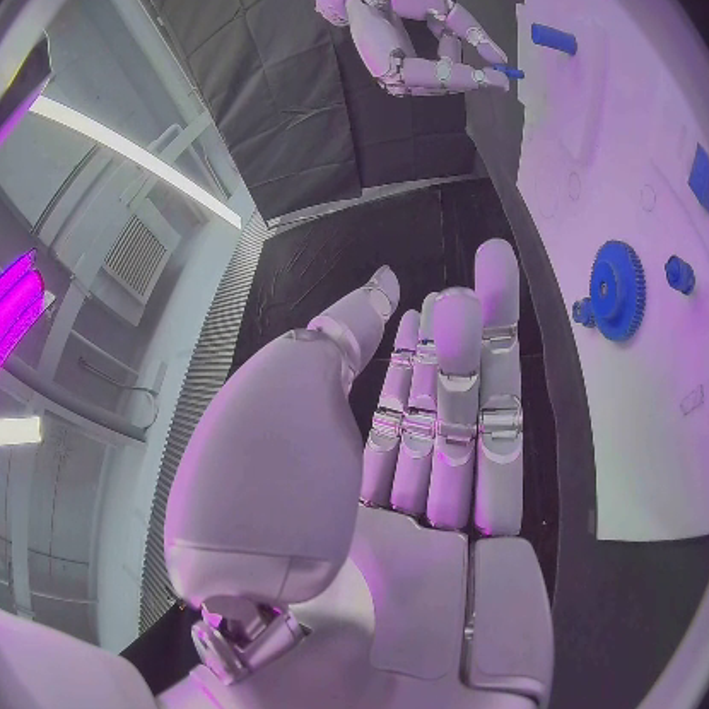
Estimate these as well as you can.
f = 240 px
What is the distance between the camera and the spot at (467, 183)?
97.4 cm.
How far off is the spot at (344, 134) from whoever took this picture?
82.9 cm.
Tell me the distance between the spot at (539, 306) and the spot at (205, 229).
267.0 cm.
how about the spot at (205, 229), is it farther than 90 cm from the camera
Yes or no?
Yes.
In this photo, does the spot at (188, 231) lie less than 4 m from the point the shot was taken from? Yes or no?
Yes.
